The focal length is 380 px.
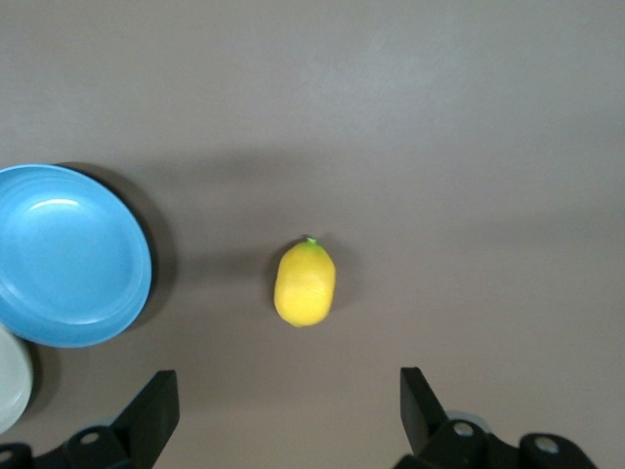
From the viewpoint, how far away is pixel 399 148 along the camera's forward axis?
37.8 cm

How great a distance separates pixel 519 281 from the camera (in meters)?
0.417

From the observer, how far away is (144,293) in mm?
397

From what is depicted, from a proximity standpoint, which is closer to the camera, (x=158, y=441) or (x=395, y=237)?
(x=158, y=441)

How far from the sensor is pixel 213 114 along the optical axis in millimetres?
370

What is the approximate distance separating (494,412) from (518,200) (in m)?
0.267

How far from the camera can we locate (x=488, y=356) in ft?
1.454

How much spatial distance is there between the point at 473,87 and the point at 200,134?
0.886 ft

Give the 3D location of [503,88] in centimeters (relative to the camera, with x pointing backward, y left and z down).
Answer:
(-36.2, -18.2, -14.3)

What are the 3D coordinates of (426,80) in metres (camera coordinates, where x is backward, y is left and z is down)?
(-0.361, -0.107, -0.149)

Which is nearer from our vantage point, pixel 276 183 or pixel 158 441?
pixel 158 441

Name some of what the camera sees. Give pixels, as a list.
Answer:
- beige-pink plate (11, 392)

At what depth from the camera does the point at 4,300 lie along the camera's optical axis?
40.2 centimetres

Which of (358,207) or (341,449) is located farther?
(341,449)

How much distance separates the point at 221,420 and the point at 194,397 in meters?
0.046

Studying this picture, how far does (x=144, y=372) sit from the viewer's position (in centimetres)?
45.0

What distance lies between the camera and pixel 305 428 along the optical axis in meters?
0.472

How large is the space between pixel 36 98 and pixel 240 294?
0.281 m
